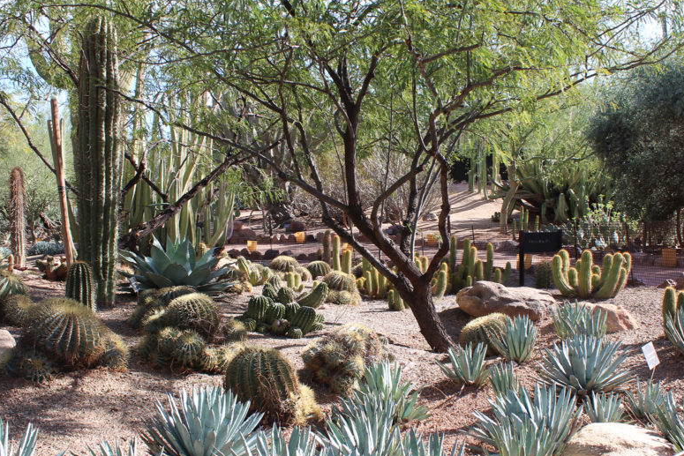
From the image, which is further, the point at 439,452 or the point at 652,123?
the point at 652,123

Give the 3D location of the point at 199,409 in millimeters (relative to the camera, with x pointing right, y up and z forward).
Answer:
(-903, -1148, 4339)

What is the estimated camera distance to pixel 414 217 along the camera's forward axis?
9025 mm

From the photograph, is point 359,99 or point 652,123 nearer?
point 359,99

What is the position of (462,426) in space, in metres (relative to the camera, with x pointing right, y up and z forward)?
(0.94, -1.55, 5.34)

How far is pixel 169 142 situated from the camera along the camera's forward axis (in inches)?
384

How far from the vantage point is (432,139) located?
21.4 feet

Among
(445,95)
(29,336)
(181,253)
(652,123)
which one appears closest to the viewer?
(29,336)

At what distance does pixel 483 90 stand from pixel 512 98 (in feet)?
1.61

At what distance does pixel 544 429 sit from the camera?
4.05 metres

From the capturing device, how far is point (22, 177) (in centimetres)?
1600

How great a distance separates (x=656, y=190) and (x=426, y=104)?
1071 cm

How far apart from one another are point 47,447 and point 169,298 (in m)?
3.39

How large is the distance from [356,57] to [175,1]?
1950mm

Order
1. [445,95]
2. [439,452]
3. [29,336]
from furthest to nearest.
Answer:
1. [445,95]
2. [29,336]
3. [439,452]

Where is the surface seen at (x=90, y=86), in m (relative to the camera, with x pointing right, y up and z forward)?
(-3.19, 1.79, 8.75)

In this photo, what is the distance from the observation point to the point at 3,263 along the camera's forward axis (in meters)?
12.8

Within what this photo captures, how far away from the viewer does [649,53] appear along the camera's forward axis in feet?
21.4

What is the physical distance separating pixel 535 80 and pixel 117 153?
5.45 metres

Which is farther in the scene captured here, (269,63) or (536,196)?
(536,196)

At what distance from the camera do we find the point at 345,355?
6.57 meters

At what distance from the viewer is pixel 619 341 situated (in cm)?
574

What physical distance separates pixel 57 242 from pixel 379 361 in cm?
1841
